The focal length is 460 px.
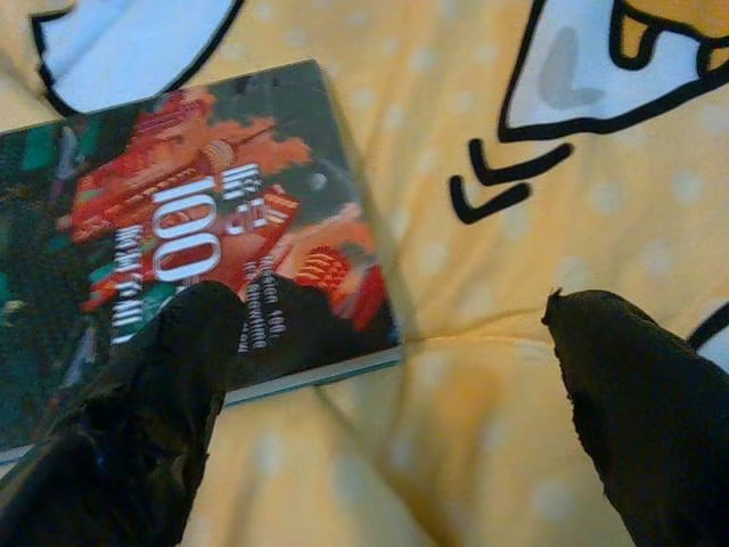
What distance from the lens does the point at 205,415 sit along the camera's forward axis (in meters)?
0.07

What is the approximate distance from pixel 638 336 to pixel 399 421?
0.273ft

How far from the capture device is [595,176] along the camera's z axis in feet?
0.52

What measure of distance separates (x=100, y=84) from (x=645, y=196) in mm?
244

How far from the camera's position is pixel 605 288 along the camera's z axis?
147 millimetres

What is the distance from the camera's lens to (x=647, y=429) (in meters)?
0.07

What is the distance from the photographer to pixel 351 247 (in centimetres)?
15.6

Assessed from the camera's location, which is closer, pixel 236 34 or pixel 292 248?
pixel 292 248

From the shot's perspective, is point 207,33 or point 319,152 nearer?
point 319,152

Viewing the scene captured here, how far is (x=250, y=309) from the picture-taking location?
15.0 centimetres

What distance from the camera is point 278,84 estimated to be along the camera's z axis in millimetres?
191

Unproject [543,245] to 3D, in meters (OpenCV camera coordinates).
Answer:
(0.061, -0.008, 0.155)

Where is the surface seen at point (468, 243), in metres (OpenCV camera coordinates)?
(0.036, -0.009, 0.161)

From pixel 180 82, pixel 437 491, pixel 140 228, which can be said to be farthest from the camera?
pixel 180 82

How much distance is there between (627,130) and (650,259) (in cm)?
4.8

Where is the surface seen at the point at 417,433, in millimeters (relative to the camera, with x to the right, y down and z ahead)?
(16, 51, 141)

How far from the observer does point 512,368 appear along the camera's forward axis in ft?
0.47

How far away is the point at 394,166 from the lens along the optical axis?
0.18 meters

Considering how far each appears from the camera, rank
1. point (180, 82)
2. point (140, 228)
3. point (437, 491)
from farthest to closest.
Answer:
point (180, 82)
point (140, 228)
point (437, 491)

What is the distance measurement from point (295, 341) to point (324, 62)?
0.13 m

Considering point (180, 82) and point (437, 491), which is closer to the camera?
point (437, 491)

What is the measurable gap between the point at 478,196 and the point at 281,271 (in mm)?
76

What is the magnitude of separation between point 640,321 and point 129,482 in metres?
0.08
